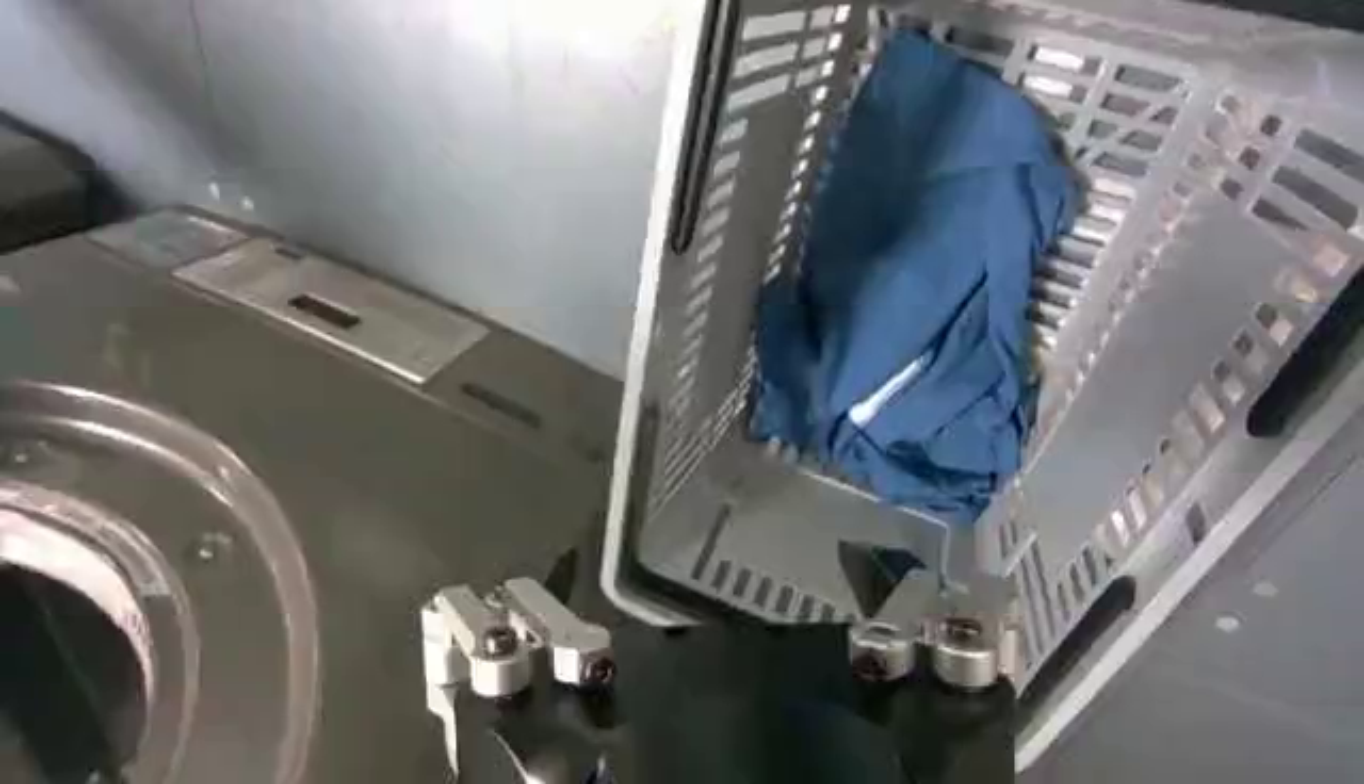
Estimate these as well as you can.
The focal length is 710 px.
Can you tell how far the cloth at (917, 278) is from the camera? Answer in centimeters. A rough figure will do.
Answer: ~46 cm.
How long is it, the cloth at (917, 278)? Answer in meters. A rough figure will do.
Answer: ~0.29 m.
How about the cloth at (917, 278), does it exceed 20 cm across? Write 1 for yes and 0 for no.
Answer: 0
